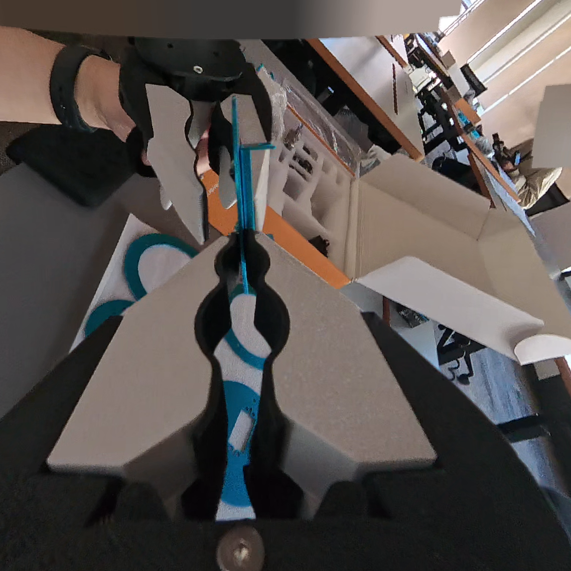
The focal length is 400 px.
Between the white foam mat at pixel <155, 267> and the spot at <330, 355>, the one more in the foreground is the spot at <330, 355>.
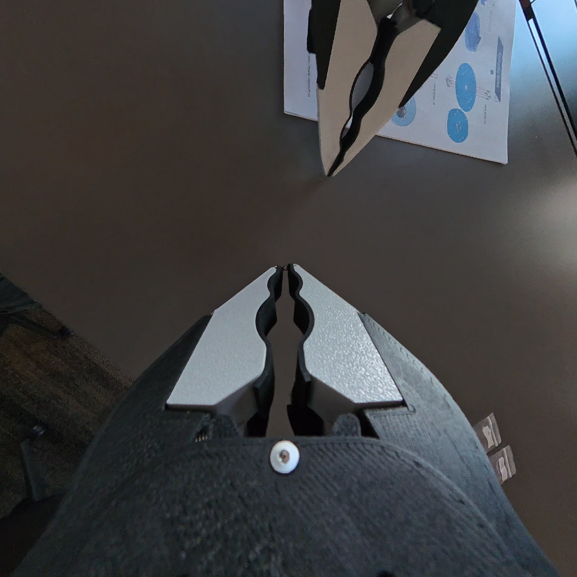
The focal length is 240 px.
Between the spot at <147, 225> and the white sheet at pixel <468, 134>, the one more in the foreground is the spot at <147, 225>.
